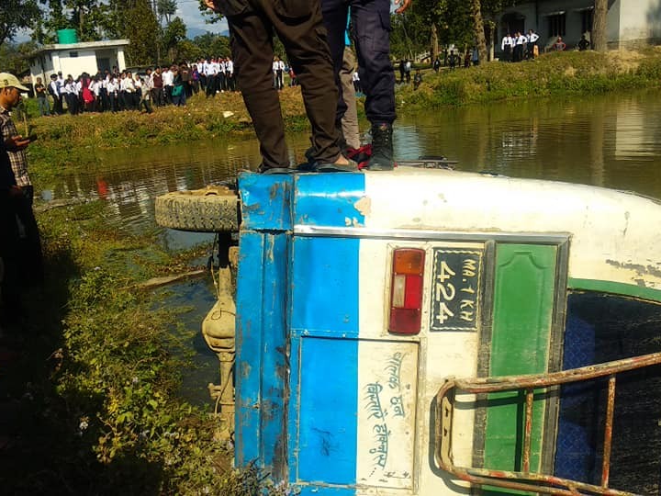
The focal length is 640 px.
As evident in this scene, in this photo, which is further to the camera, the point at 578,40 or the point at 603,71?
the point at 578,40

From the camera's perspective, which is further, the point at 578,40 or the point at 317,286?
the point at 578,40

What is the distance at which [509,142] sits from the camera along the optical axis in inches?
472

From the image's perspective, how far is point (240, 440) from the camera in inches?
96.2

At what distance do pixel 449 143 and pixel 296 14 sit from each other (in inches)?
403

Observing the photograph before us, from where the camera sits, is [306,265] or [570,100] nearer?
[306,265]

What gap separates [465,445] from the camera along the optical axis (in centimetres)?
230

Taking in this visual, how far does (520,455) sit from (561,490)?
0.53ft

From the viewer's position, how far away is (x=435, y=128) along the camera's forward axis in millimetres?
16581

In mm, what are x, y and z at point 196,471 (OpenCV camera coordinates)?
(-594, 988, 2811)

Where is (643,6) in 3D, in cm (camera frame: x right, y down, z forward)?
(1620, -1253, 3470)

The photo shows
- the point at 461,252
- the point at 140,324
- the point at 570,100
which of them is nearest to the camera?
the point at 461,252

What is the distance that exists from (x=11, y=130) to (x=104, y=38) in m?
46.1

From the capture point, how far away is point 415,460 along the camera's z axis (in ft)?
7.62

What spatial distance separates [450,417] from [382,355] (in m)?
0.31

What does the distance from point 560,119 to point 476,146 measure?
510cm

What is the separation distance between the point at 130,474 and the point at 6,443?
0.87m

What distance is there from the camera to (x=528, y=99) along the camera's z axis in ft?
80.6

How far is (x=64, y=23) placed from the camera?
1656 inches

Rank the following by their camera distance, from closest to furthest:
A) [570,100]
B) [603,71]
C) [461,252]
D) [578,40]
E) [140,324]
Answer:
[461,252]
[140,324]
[570,100]
[603,71]
[578,40]

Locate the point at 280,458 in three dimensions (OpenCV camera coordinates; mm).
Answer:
(-188, 790, 2407)

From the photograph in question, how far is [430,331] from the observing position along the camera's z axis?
2.24m

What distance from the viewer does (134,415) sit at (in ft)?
10.6
